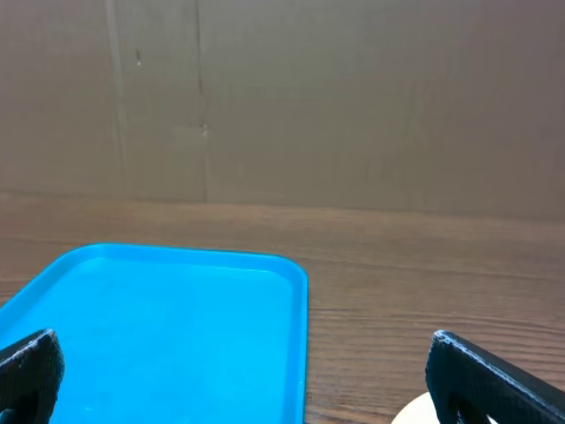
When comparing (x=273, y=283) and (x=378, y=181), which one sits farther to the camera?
(x=378, y=181)

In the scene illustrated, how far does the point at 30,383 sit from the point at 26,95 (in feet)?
2.24

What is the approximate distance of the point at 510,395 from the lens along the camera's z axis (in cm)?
7.1

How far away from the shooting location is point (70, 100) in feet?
1.95

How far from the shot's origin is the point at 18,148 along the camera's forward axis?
0.63 m

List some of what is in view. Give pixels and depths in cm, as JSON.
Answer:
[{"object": "tray", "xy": [174, 318], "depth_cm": 37.3}, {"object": "cardboard wall", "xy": [246, 95], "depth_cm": 57.5}]

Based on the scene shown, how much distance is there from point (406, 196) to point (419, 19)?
0.816 ft

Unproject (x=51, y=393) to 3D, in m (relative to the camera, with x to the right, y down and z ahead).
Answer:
(-0.055, 0.043, 0.085)

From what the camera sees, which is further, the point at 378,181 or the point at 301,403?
the point at 378,181

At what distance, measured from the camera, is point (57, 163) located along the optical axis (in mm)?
639

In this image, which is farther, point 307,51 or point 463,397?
point 307,51

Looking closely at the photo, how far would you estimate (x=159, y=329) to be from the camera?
360 mm

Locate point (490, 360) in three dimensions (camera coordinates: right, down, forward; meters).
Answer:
(0.040, 0.029, 0.078)

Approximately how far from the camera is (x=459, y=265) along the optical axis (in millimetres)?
489

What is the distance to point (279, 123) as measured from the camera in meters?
0.59

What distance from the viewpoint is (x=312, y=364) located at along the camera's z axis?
1.092 ft

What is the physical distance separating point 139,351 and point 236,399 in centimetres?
10.2

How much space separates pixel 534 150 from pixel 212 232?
18.63 inches
